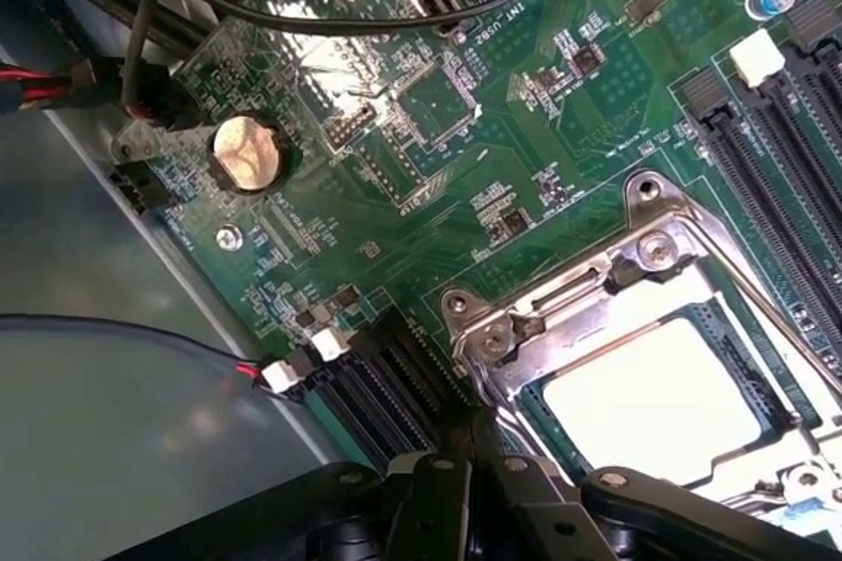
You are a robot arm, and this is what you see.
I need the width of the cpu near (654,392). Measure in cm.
4.3cm
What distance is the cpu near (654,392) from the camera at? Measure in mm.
144mm
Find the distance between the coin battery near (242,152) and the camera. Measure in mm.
155mm
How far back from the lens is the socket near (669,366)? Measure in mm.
141mm
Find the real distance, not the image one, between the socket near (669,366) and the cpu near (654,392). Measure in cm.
0.8cm
